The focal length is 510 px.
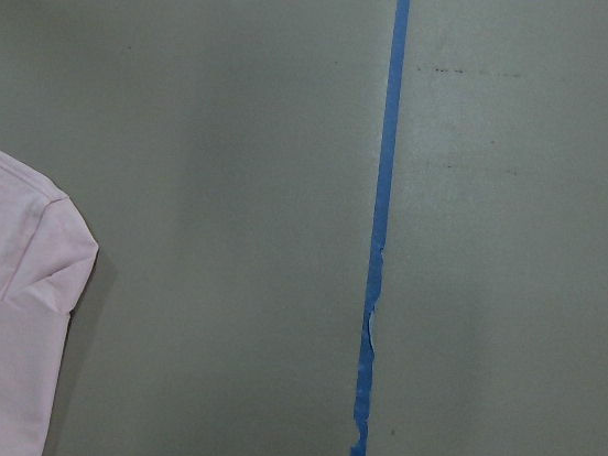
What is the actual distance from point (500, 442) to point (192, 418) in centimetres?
19.9

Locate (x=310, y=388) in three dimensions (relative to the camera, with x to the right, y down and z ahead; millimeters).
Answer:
(4, 106, 334)

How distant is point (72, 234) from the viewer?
375 millimetres

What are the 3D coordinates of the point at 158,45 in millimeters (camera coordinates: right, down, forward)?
(-118, -148, 418)

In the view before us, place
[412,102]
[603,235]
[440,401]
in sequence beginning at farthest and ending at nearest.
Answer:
1. [412,102]
2. [603,235]
3. [440,401]

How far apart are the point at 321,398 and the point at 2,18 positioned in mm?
405

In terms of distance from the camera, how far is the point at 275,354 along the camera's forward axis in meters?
0.342

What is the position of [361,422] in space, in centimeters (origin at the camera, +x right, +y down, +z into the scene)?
(3.7, 12.6, 32.6)

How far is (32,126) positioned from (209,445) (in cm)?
27.9

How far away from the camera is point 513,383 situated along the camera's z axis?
0.326 meters

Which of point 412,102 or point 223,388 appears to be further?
point 412,102

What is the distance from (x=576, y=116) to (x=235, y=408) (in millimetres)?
323

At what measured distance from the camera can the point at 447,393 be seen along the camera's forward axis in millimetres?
327

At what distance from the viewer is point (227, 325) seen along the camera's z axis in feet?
1.150

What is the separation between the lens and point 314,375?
337mm

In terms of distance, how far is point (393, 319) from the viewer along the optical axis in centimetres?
34.3

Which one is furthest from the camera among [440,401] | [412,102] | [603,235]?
[412,102]

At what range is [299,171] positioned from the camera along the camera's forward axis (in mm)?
379

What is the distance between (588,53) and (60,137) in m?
0.414

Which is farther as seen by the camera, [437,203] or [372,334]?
[437,203]

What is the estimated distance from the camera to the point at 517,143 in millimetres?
373

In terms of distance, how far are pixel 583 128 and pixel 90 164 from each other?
1.214ft

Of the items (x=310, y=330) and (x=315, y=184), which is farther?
(x=315, y=184)
